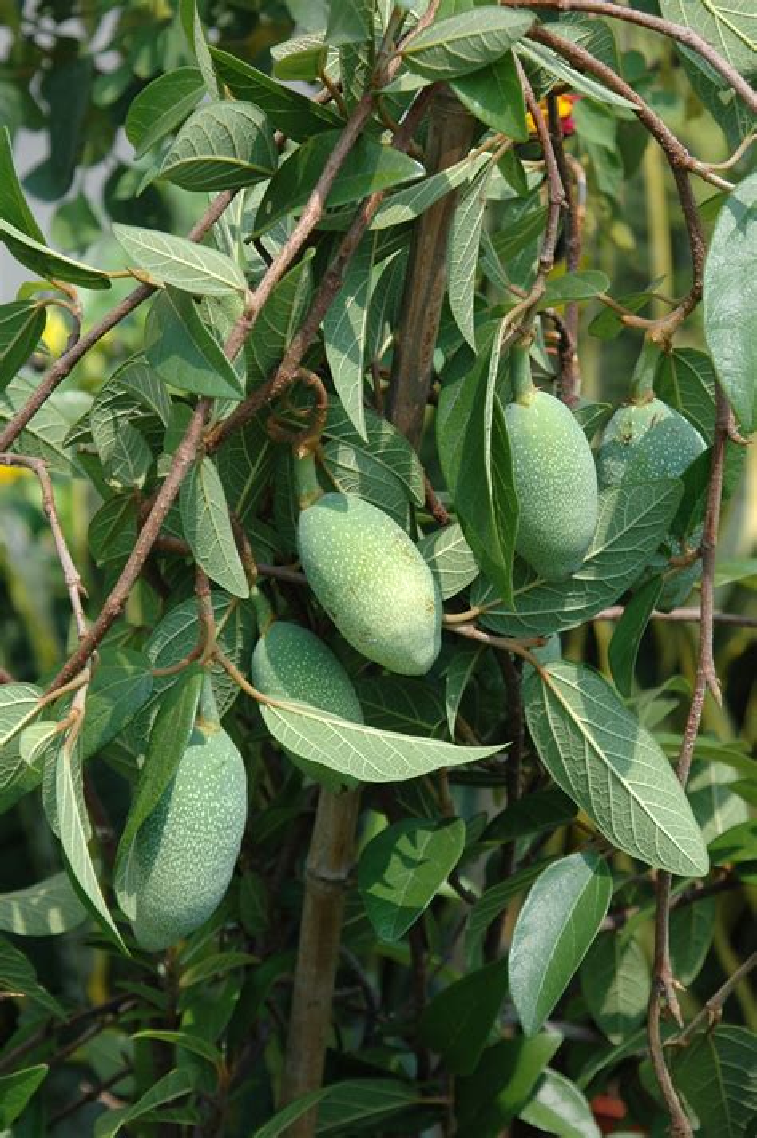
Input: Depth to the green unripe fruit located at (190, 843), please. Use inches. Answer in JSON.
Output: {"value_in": 25.7}
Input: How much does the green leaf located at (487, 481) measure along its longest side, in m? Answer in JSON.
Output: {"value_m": 0.074}
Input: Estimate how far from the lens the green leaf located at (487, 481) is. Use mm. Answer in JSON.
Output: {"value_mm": 637}
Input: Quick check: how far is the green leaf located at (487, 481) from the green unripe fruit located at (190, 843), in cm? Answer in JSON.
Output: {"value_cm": 13.1}
